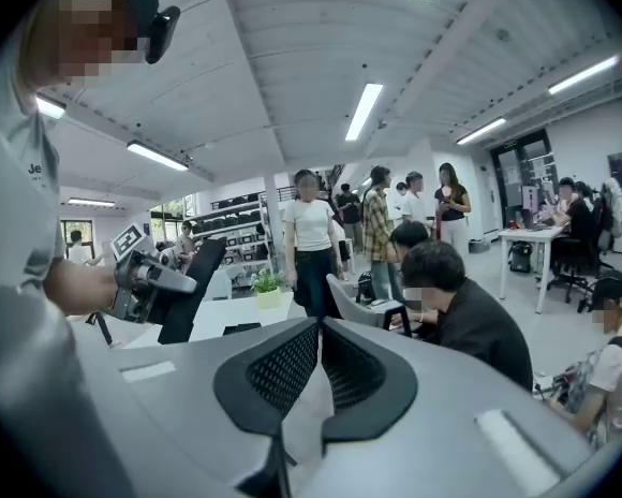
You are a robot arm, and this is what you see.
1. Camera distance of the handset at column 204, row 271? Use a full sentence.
From the lens, the handset at column 204, row 271 is about 0.24 metres away.
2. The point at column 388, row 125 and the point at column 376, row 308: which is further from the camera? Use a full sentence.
Checking the point at column 388, row 125 against the point at column 376, row 308, the farther from the camera turns out to be the point at column 388, row 125.
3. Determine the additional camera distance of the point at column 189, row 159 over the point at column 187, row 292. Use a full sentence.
The extra depth of the point at column 189, row 159 over the point at column 187, row 292 is 1.98 metres.
